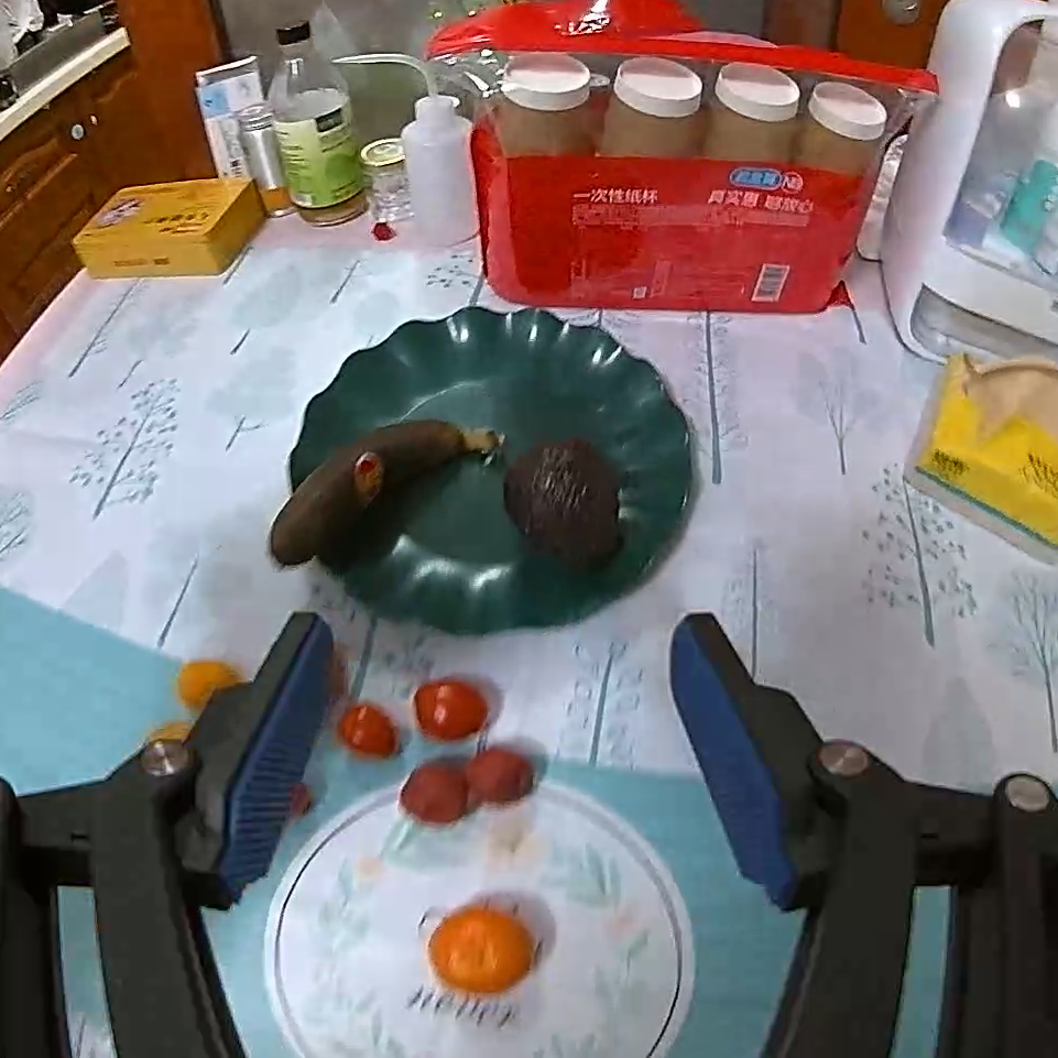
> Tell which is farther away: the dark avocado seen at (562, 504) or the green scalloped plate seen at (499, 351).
green scalloped plate
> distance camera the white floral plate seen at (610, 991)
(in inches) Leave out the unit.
9.1
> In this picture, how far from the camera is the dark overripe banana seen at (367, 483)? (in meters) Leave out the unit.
0.364
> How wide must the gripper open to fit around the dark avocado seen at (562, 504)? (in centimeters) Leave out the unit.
5.9
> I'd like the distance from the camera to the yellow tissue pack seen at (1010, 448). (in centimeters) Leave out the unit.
33.2
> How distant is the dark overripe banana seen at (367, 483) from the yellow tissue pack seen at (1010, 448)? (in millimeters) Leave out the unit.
392
